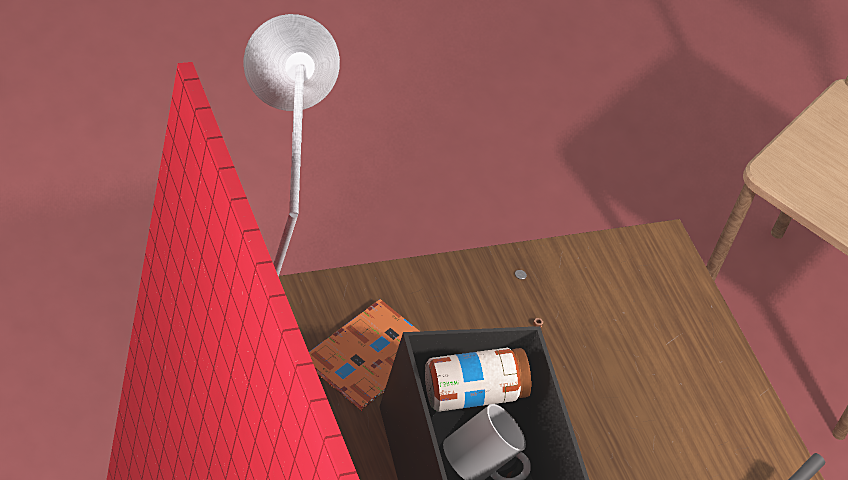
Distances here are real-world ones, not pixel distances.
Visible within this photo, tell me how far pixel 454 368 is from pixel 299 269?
1.454m

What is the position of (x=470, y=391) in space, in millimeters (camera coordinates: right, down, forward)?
(63, 204, 2881)

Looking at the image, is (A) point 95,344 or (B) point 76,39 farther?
(B) point 76,39

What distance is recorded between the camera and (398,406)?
2964 mm

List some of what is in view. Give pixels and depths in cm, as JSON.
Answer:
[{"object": "book", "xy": [362, 353], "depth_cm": 310.2}]

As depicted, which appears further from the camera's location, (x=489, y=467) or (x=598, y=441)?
(x=598, y=441)

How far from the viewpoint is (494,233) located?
448.1cm

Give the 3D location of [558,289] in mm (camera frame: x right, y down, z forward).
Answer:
(206, 76, 3280)

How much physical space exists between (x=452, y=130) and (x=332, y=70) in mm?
1699

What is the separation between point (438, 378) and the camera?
9.425 ft

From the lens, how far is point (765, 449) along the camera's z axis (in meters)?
3.153

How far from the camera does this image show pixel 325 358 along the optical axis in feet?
10.112

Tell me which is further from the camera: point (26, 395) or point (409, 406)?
point (26, 395)

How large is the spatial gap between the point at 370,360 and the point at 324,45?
0.469 m

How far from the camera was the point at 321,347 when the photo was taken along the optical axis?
3.094 metres

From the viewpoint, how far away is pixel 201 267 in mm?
2796

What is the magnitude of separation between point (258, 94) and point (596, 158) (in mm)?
1824

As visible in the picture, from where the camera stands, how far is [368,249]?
4376 millimetres
